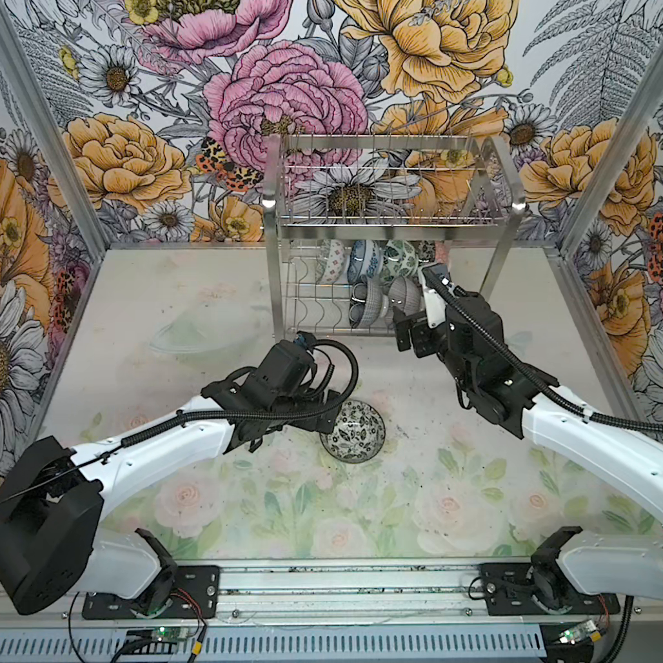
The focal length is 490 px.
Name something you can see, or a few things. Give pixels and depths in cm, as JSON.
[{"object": "dark blue floral bowl", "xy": [357, 291], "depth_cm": 106.1}, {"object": "blue rose pattern bowl", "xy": [357, 252], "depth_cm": 114.0}, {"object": "green leaf pattern bowl", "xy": [402, 259], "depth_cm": 104.5}, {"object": "pale green geometric bowl", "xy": [332, 249], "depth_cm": 103.9}, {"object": "green circuit board", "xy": [161, 633], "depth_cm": 71.5}]
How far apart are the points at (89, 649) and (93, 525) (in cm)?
43.2
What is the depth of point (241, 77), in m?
0.941
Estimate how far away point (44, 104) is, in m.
0.957
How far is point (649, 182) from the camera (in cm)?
98.4
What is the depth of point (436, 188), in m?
1.151
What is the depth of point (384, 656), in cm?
70.9
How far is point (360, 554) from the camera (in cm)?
79.1
